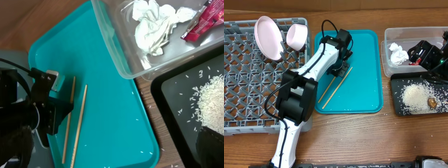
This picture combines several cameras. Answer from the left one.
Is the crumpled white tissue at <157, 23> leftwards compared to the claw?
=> no
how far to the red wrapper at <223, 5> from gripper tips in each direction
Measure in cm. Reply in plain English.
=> About 18.1 cm to the right, 5.6 cm up and 23.3 cm forward.
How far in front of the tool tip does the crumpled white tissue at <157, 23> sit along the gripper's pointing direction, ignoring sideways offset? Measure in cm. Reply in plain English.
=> Around 26.5 cm to go.
